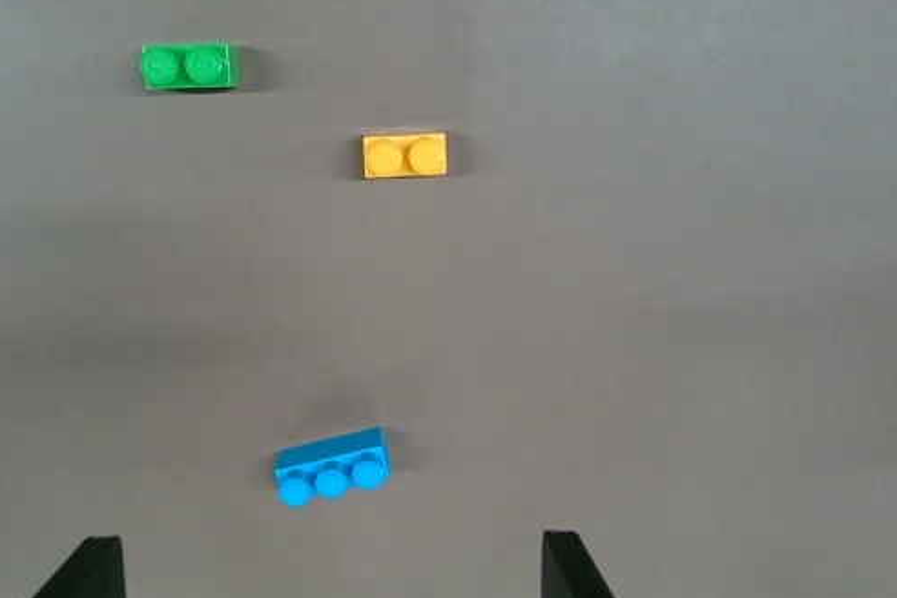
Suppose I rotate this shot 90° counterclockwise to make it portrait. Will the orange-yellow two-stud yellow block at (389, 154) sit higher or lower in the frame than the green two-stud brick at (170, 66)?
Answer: higher
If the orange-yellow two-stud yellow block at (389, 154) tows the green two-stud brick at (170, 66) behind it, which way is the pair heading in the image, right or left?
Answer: right
